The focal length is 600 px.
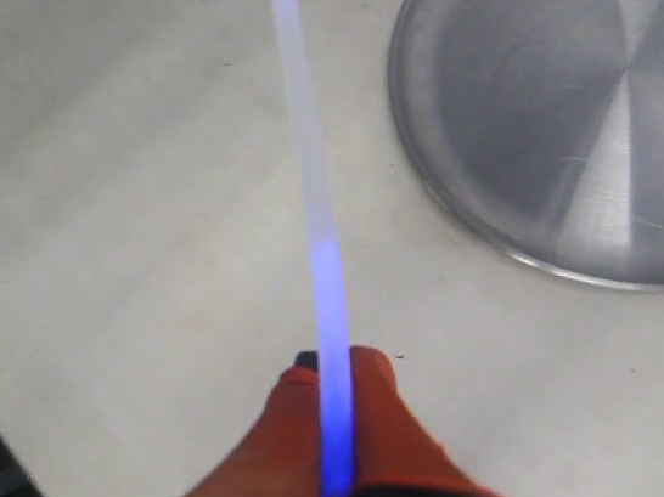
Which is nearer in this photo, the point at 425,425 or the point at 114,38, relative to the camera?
the point at 425,425

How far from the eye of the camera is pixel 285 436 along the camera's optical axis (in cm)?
8.3

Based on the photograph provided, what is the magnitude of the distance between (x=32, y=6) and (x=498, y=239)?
355 mm

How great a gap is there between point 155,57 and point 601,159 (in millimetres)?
277

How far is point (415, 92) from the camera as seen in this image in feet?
1.126

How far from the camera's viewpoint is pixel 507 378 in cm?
29.1

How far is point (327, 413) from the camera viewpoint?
0.093m

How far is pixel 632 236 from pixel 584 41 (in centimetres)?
11.8

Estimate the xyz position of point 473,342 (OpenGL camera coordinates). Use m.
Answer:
(0.070, -0.046, -0.298)

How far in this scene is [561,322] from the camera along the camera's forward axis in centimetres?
29.4

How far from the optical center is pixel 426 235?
12.58 inches

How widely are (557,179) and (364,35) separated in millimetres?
145

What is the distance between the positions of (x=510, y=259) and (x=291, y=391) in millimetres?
234

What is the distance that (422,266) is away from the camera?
315 mm

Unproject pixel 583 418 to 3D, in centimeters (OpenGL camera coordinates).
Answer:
(11.6, -7.9, -28.0)

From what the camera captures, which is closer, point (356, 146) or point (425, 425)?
point (425, 425)

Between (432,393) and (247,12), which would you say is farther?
(247,12)

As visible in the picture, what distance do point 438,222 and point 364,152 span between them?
0.060 metres

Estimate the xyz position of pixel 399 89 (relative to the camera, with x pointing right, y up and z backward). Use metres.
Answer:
(0.039, 0.092, -0.344)

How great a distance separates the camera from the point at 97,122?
0.379 m

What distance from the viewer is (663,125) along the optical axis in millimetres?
317
